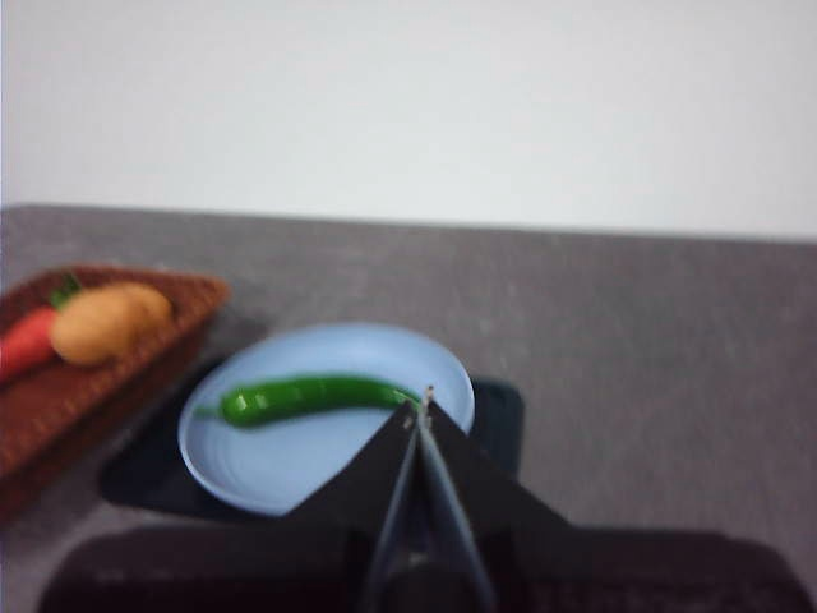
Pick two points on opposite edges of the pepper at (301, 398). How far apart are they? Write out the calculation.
Actual size ≈ 13.7 cm
Endpoints: (199, 411), (397, 386)
Size in pixels = √((397 - 199)² + (411 - 386)²) = 200 px
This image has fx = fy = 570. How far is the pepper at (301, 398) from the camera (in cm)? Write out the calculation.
Depth = focal length × actual size / size in pixels = 570 × 13.7 / 200 = 39.0 cm
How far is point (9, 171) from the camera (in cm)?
88.6
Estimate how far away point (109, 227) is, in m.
0.805
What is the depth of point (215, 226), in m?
0.799
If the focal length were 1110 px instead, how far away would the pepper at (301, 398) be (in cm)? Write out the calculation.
Depth = focal length × actual size / size in pixels = 1110 × 13.7 / 200 = 76.0 cm
